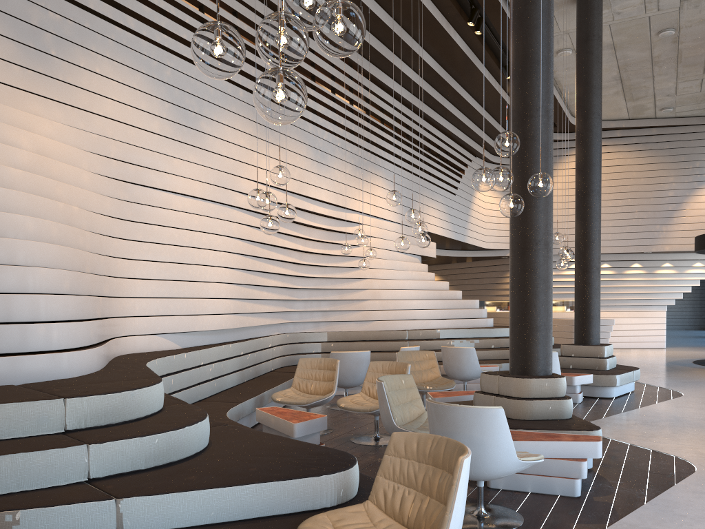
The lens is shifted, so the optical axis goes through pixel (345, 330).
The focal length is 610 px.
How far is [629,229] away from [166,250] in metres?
14.0

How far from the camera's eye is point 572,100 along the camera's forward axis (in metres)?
14.3

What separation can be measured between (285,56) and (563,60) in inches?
470

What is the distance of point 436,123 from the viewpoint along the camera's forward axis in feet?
42.8

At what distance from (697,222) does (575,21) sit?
27.2 ft

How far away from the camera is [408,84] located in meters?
11.2

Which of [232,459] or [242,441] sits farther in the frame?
[242,441]

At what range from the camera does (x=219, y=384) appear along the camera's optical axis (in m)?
6.80

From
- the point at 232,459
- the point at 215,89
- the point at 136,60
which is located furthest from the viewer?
the point at 215,89

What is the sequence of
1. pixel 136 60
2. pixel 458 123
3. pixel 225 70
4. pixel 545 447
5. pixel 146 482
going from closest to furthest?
pixel 225 70 → pixel 146 482 → pixel 545 447 → pixel 136 60 → pixel 458 123

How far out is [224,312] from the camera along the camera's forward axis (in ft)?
23.1

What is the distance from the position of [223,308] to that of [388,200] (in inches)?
89.5

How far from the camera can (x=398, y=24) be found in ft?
31.4

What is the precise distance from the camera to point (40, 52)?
489 cm

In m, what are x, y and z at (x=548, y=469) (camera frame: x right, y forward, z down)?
(1.44, 4.31, 0.99)

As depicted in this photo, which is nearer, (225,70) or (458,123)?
(225,70)

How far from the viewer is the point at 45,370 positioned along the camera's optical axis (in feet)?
11.9

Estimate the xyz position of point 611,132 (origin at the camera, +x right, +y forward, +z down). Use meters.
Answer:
(7.07, 16.16, -5.26)

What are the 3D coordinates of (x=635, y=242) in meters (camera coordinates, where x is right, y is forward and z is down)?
(7.81, 16.33, -2.35)

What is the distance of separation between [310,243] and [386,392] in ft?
16.1

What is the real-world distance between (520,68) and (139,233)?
3.80m

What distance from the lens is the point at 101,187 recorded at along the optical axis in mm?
5364
